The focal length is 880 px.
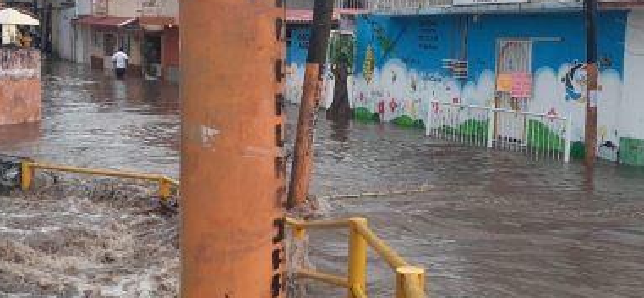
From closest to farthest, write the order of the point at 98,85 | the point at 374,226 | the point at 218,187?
the point at 218,187
the point at 374,226
the point at 98,85

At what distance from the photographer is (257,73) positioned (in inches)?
85.6

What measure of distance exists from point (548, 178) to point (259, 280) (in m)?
12.6

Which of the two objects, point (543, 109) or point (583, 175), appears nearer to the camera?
point (583, 175)

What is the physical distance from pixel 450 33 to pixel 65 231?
12.9m

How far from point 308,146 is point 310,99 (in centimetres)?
58

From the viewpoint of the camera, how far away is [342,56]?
2577 centimetres

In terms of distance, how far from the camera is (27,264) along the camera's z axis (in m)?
8.55

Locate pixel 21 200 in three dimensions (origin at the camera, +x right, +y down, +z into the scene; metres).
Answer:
(-3.88, 0.67, 11.72)

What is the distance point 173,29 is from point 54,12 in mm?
21240

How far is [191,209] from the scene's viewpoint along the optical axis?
2.22m

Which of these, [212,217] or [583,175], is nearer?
[212,217]

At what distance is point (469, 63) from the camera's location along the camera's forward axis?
2008 centimetres

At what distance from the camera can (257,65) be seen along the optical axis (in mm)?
2177

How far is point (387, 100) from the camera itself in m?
23.9

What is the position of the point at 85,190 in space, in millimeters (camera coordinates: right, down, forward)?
(-3228, 571, 12340)

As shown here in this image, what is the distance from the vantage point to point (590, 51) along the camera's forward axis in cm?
1468

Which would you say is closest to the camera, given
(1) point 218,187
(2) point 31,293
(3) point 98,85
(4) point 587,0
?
(1) point 218,187

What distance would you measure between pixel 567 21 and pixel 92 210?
10.1 meters

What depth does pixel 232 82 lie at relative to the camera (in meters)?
2.16

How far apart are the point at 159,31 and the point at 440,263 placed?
34254mm

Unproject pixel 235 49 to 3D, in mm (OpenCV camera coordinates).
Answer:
(-206, -238, 2155)

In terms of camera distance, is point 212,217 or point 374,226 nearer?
point 212,217
